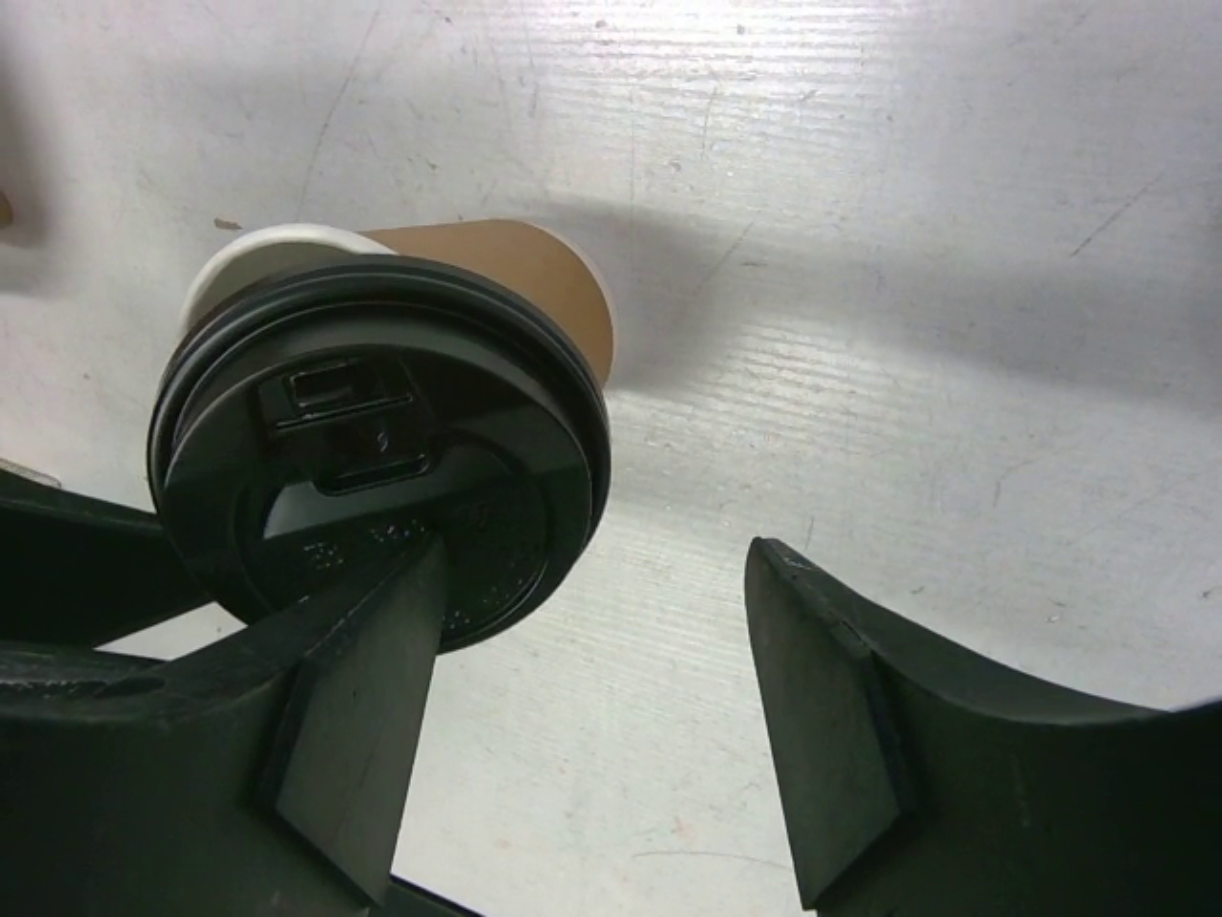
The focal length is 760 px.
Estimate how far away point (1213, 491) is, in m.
0.184
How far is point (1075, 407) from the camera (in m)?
0.188
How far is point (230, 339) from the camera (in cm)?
12.6
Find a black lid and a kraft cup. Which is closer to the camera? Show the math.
Black lid: pixel (367, 402), depth ≈ 12.7 cm
Kraft cup: pixel (527, 258), depth ≈ 19.1 cm
Compare the depths: 12.7 < 19.1
Closer to the camera: black lid
